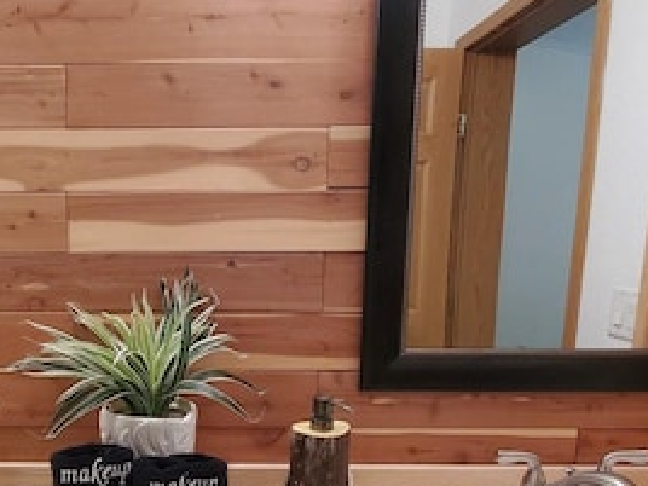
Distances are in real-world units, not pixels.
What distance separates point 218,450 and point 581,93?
789 mm

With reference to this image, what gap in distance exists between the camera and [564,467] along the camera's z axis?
3.74 ft

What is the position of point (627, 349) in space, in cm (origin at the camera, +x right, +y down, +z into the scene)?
(47, 19, 116)

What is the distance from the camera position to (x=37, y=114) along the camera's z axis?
38.7 inches

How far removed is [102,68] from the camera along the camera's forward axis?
3.29 feet

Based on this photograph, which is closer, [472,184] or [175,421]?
[175,421]

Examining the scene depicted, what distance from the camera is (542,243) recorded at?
1.12m

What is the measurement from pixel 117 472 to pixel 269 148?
55 cm

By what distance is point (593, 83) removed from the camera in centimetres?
114

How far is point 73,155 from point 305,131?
36 centimetres

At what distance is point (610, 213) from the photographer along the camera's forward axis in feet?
3.77

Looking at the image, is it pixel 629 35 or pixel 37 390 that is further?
pixel 629 35

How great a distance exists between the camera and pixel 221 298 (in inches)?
41.3

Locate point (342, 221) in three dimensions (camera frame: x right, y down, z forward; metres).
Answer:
(0.02, -0.03, 1.08)

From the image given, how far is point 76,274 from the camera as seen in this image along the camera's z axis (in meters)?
1.00

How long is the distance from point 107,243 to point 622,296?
830mm

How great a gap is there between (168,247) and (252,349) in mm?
217

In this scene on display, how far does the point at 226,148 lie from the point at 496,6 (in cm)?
45

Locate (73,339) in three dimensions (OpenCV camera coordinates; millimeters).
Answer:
(-389, 149, 941)

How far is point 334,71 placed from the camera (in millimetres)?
1075
